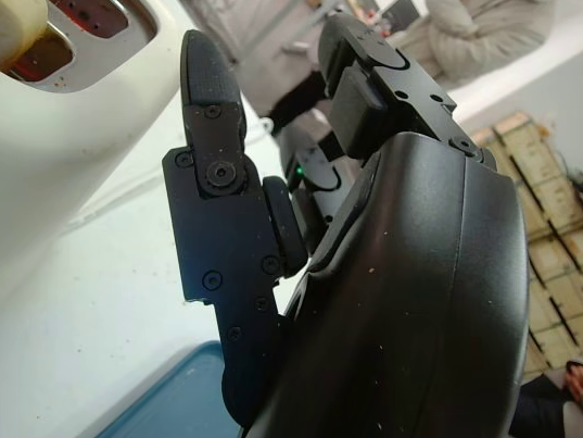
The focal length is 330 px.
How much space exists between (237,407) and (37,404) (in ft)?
0.582

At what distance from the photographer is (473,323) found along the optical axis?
0.057m

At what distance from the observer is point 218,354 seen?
0.267 meters

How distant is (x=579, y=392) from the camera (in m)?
1.116

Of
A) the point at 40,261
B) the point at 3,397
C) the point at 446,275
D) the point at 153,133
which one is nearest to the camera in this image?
the point at 446,275

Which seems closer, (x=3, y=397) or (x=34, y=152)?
(x=34, y=152)

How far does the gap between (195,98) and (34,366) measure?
0.191 metres

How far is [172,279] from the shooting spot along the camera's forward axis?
0.272 meters

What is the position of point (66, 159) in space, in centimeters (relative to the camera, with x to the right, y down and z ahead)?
(-6.0, -1.6, 8.7)

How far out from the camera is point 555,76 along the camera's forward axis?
238.6cm

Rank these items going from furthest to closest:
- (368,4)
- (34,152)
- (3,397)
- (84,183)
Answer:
(368,4) → (3,397) → (84,183) → (34,152)

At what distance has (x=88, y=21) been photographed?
139mm

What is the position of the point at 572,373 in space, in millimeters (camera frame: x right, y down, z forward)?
(1025, 562, 1172)

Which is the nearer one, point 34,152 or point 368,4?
point 34,152

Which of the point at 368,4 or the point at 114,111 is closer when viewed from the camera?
the point at 114,111

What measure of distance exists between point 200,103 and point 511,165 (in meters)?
2.990

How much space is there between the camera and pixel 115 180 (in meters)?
0.270

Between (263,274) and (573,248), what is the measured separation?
3107 mm

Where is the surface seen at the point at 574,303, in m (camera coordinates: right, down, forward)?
(2.104, 0.629, 2.387)

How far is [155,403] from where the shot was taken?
21.8 cm

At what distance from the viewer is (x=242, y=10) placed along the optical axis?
2.363 metres

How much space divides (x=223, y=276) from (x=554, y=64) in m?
3.312

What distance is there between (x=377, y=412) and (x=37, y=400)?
0.678 feet
